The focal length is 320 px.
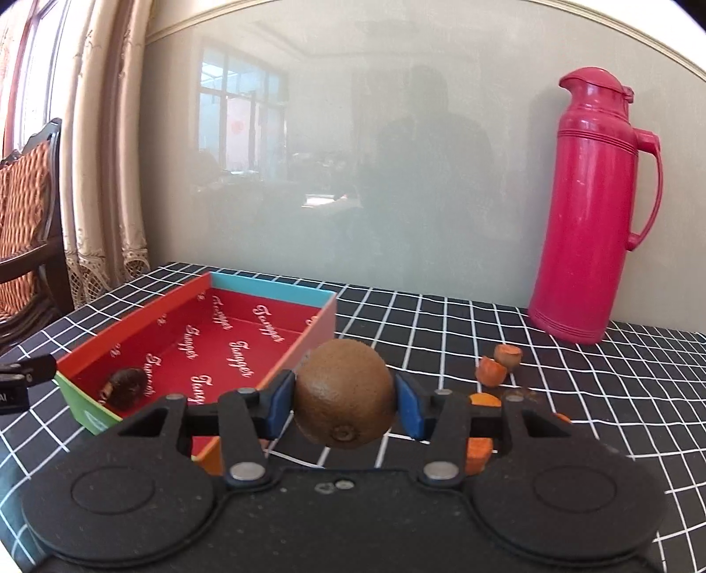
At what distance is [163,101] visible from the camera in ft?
1.744

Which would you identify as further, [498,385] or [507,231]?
[507,231]

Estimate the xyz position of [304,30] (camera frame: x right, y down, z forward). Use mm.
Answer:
(-71, -462, 419)

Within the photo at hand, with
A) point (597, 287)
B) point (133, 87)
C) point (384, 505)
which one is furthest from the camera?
point (133, 87)

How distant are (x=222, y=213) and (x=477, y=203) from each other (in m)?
0.458

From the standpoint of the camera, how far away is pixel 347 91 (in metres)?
0.448

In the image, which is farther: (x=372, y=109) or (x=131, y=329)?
(x=372, y=109)

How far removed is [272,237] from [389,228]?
0.696ft

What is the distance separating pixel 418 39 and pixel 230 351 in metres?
0.520

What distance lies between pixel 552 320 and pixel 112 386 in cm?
50.1

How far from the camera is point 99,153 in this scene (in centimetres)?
48.1

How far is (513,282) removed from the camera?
0.483 meters

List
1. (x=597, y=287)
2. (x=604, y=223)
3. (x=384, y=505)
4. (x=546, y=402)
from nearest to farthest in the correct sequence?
(x=384, y=505) < (x=546, y=402) < (x=604, y=223) < (x=597, y=287)

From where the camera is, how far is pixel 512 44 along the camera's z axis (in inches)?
13.46

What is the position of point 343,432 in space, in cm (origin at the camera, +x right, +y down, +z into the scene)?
(-0.1, 4.9, 11.6)

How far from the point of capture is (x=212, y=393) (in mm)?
261

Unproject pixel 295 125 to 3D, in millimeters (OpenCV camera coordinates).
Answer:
(-85, -292, 492)

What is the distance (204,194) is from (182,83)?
0.843 feet

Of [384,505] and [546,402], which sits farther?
[546,402]

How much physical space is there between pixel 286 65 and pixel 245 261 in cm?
37.6

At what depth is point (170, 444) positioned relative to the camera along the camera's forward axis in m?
0.061

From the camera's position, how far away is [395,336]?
1.239 ft

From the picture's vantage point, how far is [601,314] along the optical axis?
348 millimetres
